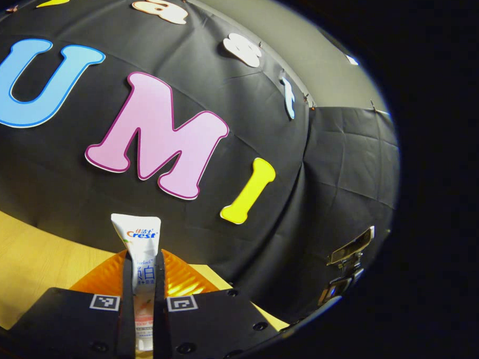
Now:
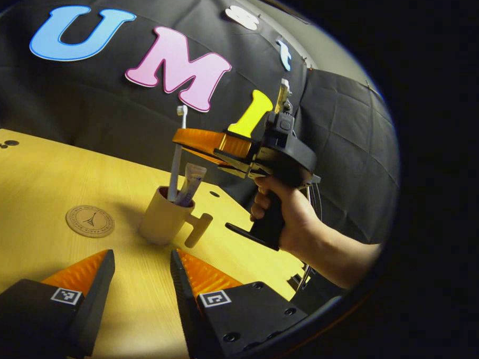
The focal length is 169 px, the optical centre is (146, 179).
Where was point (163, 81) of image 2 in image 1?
[137, 163]
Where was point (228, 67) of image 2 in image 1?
[226, 131]
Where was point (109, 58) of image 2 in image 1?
[66, 126]
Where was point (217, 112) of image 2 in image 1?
[208, 196]
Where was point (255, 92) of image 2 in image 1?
[257, 161]
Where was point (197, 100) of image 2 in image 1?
[182, 185]
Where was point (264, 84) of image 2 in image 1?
[267, 147]
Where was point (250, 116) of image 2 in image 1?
[249, 193]
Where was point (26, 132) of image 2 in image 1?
out of view
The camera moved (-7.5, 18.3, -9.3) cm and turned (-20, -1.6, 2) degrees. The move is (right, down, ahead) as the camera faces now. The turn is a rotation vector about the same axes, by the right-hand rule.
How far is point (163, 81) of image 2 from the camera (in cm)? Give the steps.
Match in image 1: (137, 163)
Lens distortion: too large to triangulate
Depth ≈ 49.5 cm
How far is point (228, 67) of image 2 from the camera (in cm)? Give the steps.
Match in image 1: (226, 131)
Lens distortion: too large to triangulate
Depth ≈ 48.7 cm
